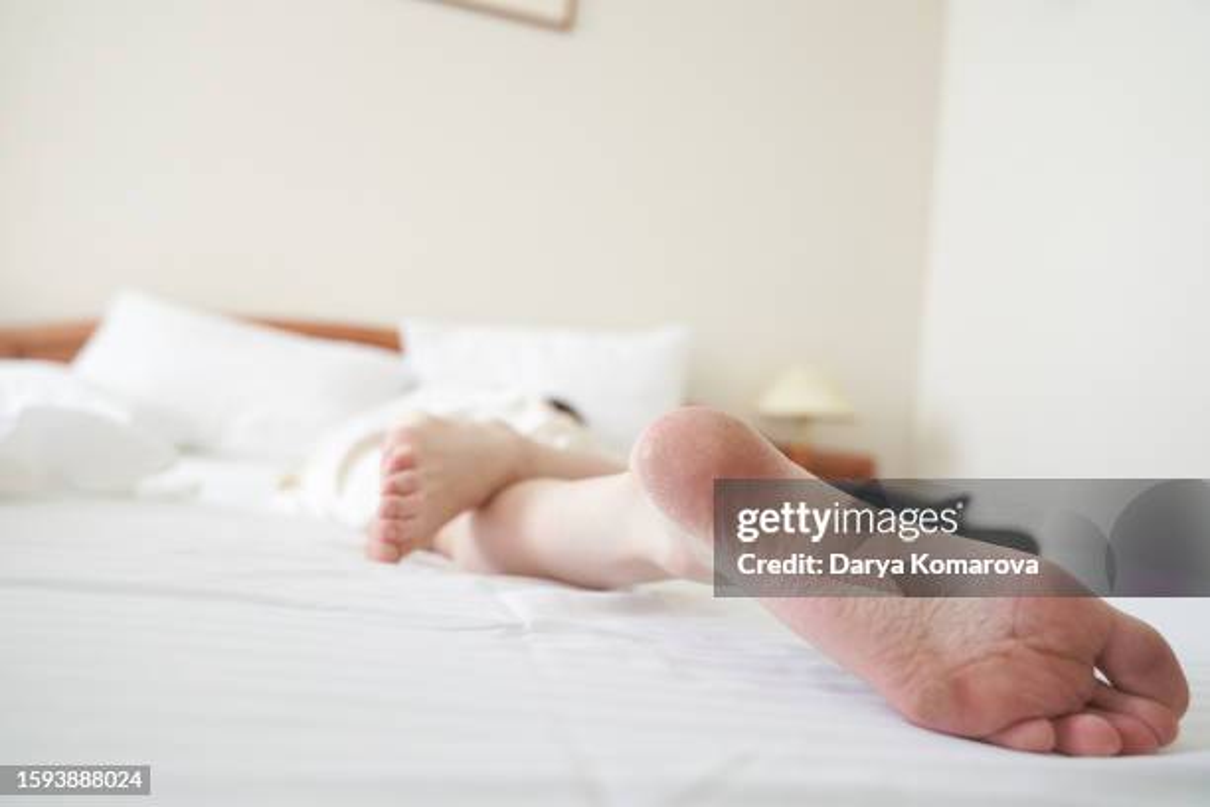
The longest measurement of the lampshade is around 0.2 metres.
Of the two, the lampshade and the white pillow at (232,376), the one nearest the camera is the white pillow.
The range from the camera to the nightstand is 3.0 metres.
